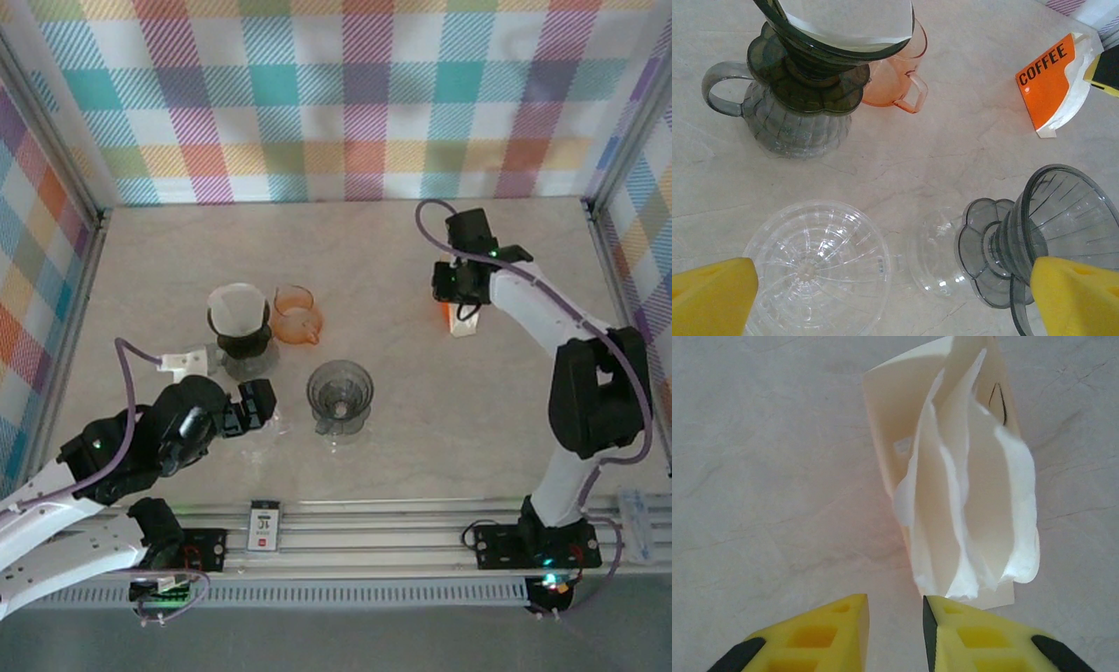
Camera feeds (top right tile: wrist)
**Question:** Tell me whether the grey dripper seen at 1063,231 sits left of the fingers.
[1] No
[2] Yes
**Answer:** [1] No

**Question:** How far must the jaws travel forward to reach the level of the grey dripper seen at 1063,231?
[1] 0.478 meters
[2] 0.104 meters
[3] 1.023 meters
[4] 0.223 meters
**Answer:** [2] 0.104 meters

